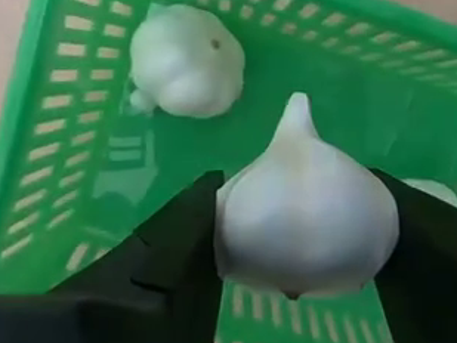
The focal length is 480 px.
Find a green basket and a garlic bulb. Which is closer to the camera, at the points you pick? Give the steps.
Green basket: pixel (450, 110), depth ≈ 17.0 cm
Garlic bulb: pixel (308, 213), depth ≈ 7.6 cm
Depths: 7.6 < 17.0
Closer to the camera: garlic bulb
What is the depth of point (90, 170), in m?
0.163
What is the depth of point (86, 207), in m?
0.165
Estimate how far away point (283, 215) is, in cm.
7.6
